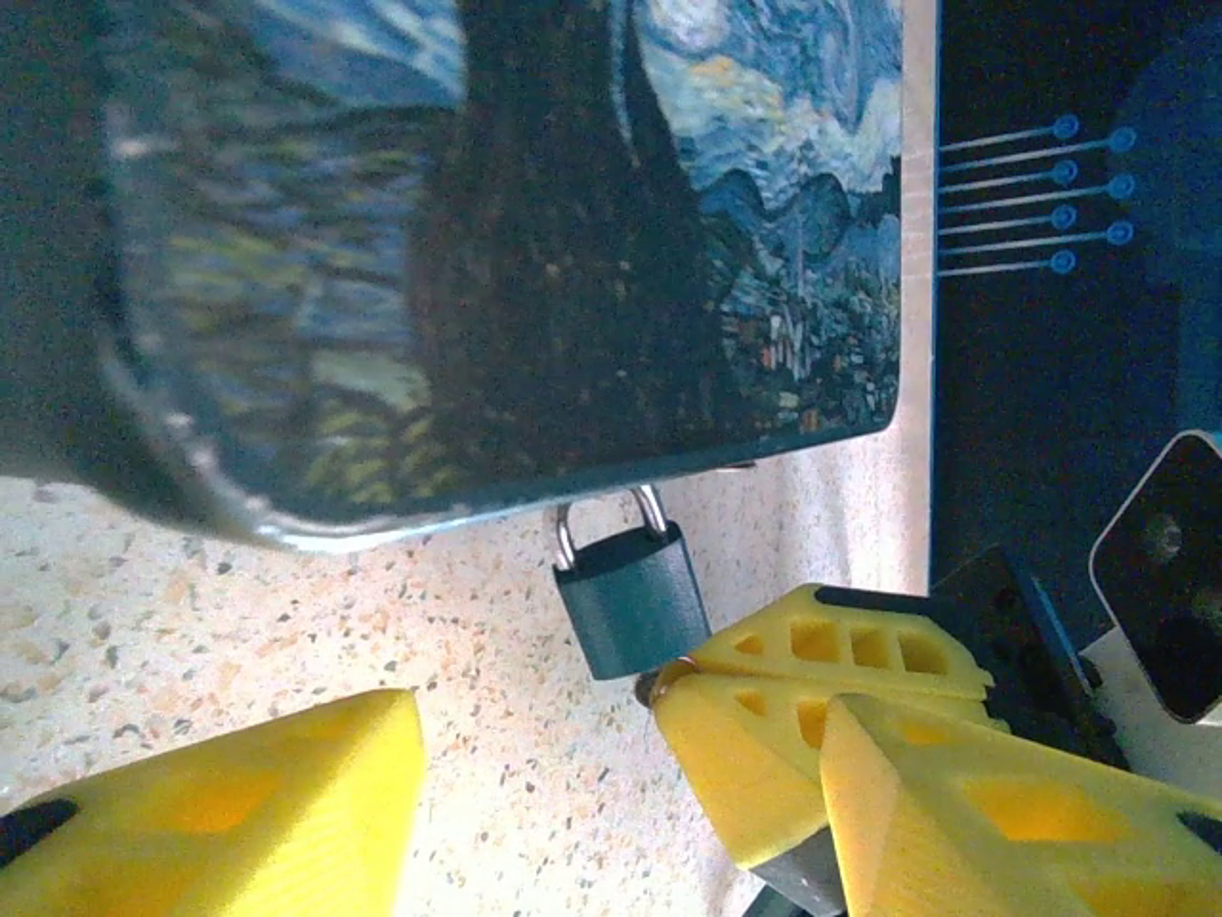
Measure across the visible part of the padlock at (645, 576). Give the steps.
True size ≈ 2.4 cm
Edges: (563, 600), (690, 564)
Size in the image = √((690 - 563)² + (600 - 564)²) = 132 px
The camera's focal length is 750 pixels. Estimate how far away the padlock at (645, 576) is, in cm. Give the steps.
Distance from the camera = focal length × true size / size in the image = 750 × 2.4 / 132 = 13.6 cm
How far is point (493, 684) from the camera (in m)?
0.17
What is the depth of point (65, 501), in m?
0.10
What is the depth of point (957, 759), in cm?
7.1
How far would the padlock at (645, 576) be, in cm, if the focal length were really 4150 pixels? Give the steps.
Distance from the camera = focal length × true size / size in the image = 4150 × 2.4 / 132 = 75.5 cm
